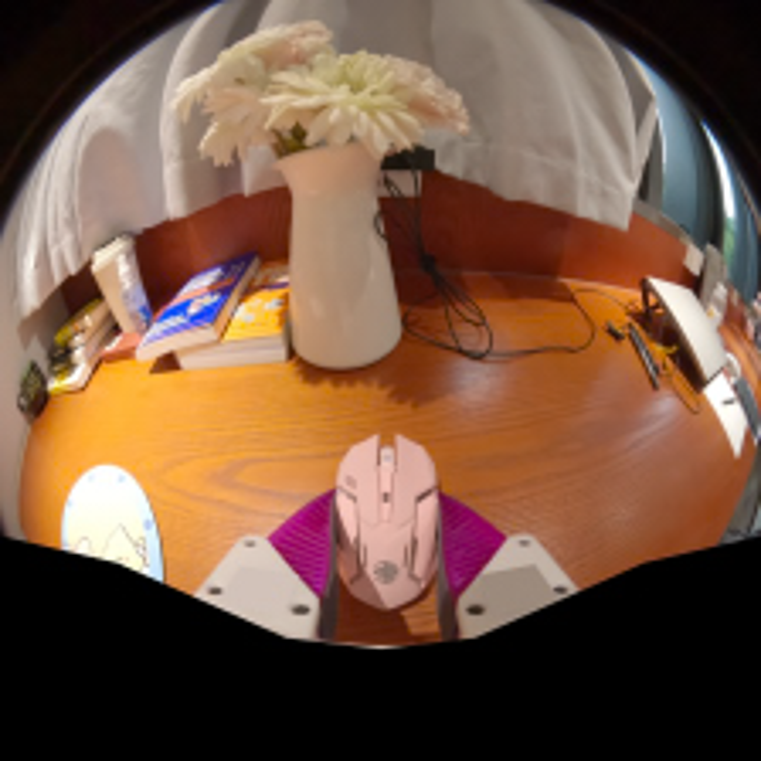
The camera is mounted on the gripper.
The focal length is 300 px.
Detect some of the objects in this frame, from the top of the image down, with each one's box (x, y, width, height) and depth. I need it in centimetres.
- white vase: [275, 143, 126, 227]; 25.7 cm
- blue book: [136, 251, 126, 109]; 30.5 cm
- yellow book: [177, 262, 112, 108]; 30.7 cm

